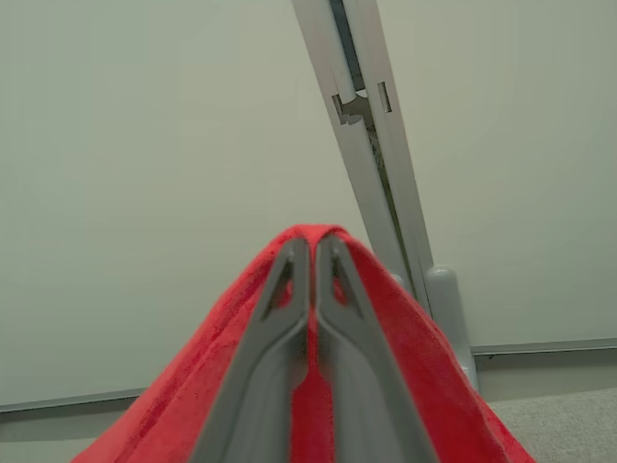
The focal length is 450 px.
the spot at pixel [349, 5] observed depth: 46.7 cm
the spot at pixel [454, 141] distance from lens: 52.9 cm
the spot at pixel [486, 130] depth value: 51.7 cm
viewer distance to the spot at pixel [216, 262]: 67.7 cm
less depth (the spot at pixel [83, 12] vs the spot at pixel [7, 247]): The spot at pixel [83, 12]
